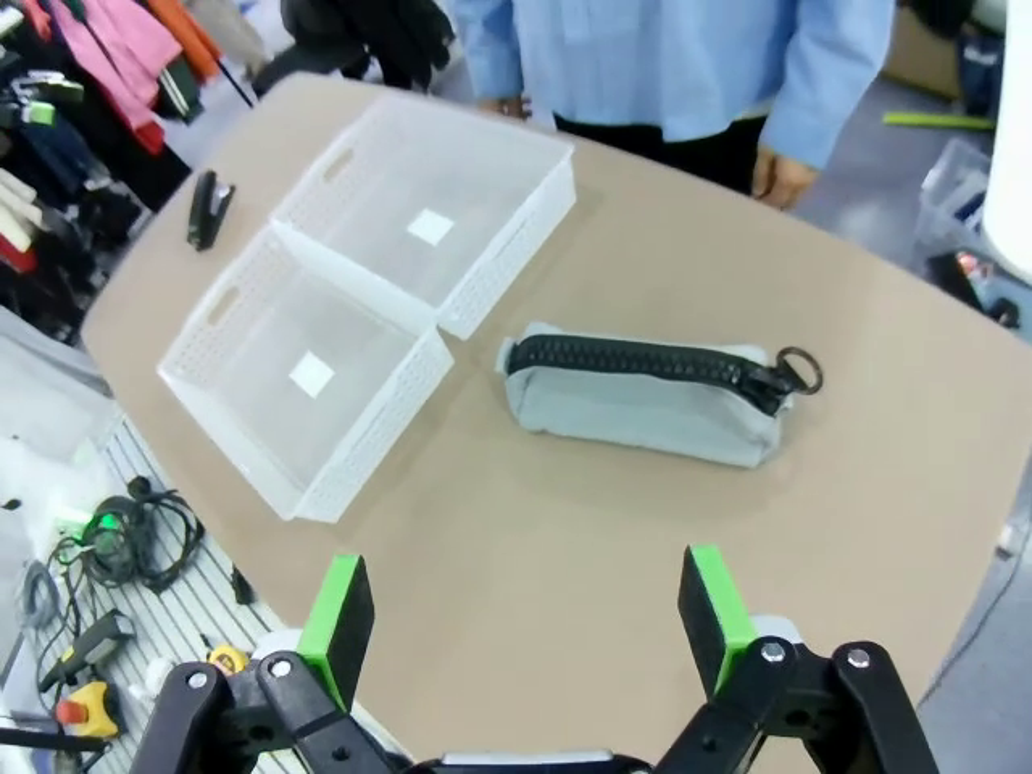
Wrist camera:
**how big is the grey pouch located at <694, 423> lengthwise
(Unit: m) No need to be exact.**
0.22 m.

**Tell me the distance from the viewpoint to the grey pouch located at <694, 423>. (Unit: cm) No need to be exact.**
46 cm.

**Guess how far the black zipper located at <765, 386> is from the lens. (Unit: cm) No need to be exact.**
38 cm.

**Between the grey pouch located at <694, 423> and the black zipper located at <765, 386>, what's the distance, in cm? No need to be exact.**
9 cm.

